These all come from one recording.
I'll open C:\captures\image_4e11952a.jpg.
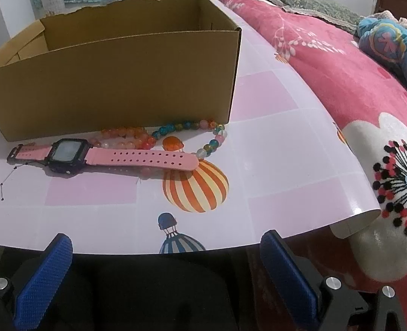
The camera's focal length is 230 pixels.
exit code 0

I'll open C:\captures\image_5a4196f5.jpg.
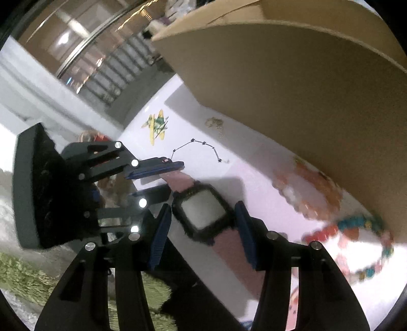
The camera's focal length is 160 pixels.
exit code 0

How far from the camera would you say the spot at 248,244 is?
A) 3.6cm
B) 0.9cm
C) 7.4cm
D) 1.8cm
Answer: C)
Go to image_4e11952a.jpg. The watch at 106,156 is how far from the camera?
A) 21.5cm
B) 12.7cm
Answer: A)
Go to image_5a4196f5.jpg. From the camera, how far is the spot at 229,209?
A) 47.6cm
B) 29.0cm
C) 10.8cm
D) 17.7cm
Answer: C)
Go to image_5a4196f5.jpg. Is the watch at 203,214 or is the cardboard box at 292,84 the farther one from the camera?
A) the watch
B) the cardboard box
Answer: A)
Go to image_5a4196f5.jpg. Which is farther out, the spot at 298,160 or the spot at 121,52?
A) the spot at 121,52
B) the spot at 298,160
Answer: A)
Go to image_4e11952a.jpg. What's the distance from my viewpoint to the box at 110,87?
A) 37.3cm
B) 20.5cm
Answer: B)
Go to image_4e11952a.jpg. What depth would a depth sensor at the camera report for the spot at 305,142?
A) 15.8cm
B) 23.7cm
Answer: B)
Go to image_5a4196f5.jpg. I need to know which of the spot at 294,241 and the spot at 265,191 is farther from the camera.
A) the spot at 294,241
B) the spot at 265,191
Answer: B)
